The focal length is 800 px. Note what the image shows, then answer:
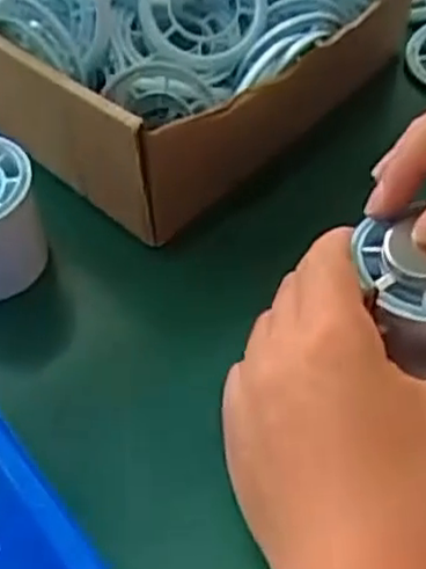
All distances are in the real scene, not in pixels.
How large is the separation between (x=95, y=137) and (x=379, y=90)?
172mm

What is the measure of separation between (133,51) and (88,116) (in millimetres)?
50

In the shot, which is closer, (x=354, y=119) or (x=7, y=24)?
(x=7, y=24)

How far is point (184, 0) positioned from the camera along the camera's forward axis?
1.196 feet

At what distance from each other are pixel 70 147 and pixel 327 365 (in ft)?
0.575

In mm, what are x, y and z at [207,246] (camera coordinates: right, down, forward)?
(-3, -19, 393)

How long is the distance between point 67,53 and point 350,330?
0.597 ft

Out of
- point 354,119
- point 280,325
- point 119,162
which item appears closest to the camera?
point 280,325

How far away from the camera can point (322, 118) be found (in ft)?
1.343

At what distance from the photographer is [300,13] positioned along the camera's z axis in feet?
1.184

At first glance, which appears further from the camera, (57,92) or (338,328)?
(57,92)

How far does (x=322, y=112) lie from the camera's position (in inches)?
16.04

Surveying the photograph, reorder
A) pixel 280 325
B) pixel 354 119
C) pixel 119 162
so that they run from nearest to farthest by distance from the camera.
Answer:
pixel 280 325 < pixel 119 162 < pixel 354 119

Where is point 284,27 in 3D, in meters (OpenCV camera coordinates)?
(0.031, -0.113, 0.358)

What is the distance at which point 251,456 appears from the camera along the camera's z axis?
26.4 centimetres

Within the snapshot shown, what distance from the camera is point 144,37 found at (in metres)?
0.362

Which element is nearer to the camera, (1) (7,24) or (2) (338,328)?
(2) (338,328)

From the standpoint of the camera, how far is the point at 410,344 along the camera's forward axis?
0.299 m

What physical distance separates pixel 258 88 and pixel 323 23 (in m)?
0.048

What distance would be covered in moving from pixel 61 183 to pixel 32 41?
7.3cm

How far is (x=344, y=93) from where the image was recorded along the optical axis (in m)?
0.411

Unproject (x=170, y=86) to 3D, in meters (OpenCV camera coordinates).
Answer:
(-0.018, -0.085, 0.346)

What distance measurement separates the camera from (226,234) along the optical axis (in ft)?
1.287
